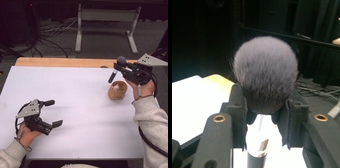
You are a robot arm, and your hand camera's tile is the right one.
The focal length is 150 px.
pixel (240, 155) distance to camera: 34 centimeters
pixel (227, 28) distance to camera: 144 centimeters
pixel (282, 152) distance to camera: 35 centimeters
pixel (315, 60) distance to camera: 203 centimeters
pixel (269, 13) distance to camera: 145 centimeters
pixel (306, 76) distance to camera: 218 centimeters
